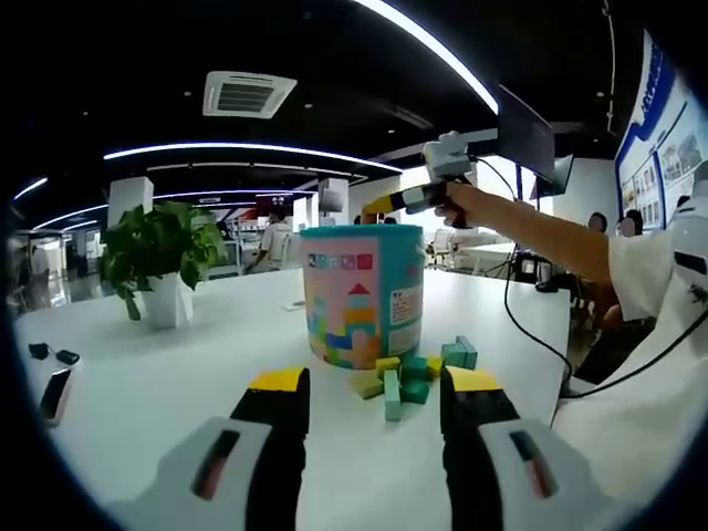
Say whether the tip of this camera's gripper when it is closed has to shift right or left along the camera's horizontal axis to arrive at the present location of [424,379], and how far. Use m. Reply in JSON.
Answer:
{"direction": "right", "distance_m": 0.072}

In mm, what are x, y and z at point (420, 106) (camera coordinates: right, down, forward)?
(816, -2550, 2945)

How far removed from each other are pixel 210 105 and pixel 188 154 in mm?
2686

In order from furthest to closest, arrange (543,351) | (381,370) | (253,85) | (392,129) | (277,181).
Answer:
(277,181) → (392,129) → (253,85) → (543,351) → (381,370)

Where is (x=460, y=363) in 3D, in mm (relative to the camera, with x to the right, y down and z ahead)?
(131, 134, 296)

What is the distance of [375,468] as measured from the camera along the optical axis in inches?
5.90

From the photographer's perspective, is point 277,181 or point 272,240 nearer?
point 272,240

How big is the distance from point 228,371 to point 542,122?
63.46 inches

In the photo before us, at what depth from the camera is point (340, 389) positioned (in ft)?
0.888

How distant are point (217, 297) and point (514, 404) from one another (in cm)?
83.6

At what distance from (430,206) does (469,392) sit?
12.40 inches

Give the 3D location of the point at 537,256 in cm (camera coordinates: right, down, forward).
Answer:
(72.9, -5.8, 82.0)

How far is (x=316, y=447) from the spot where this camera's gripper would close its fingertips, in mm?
140

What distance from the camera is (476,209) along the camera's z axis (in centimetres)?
32.6

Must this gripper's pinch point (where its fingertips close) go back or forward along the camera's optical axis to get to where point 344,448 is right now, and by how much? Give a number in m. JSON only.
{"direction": "forward", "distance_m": 0.050}

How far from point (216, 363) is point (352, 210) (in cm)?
652.0

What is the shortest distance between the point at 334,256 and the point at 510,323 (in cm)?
41.4

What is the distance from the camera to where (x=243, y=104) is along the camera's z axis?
1.891 meters

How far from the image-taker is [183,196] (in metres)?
4.893

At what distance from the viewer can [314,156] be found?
16.918 ft

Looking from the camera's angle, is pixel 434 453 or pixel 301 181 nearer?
pixel 434 453

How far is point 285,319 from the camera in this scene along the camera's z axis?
1.693ft

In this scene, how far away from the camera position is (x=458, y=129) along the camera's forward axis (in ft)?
12.037

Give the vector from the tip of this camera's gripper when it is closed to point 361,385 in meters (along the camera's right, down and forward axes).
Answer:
(-0.007, 0.092, 0.138)

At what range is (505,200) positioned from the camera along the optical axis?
30.3cm

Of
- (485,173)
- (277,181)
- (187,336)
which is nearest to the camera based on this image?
(187,336)
